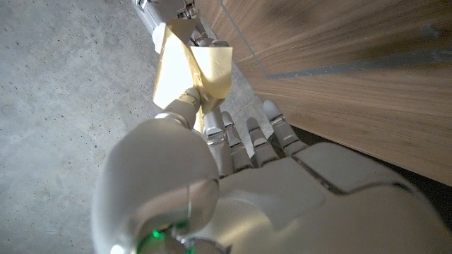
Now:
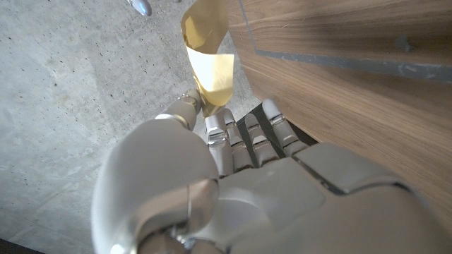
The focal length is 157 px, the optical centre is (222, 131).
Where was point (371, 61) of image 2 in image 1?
[397, 55]
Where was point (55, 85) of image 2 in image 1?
[95, 146]
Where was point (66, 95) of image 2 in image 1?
[104, 154]
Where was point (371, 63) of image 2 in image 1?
[398, 57]
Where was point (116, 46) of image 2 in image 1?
[142, 102]
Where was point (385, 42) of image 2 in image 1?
[407, 35]
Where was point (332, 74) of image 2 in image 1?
[354, 78]
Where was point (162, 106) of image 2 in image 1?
hidden
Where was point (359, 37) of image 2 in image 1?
[376, 38]
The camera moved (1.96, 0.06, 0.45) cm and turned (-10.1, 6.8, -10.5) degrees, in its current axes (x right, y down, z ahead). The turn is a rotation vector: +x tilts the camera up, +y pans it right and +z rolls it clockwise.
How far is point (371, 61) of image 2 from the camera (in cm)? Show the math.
Match in image 1: (397, 55)
Lens distortion: small, but non-square pixels can throw off triangulation
Depth by eye: about 22.7 cm
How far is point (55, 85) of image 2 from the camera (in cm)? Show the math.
Match in image 1: (95, 146)
Lens distortion: small
With the camera's turn undone = (95, 146) rotated by (10.1, -6.8, 10.5) degrees = (61, 90)
Parallax in x = 61 - 55 = 6 px, too small to triangulate
Depth by eye: about 63.7 cm
